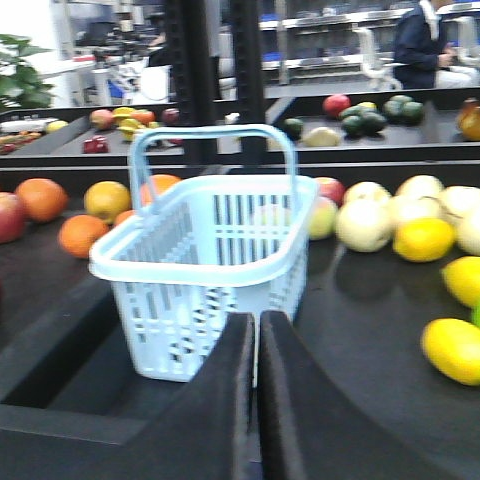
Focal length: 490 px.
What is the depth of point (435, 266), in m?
0.714
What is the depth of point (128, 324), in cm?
50.6
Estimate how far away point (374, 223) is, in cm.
74.1
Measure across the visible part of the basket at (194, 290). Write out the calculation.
True size ≈ 26.4 cm
Endpoints: (182, 380), (217, 126)
Apparent size = √((217 − 182)² + (380 − 126)²) = 256 px
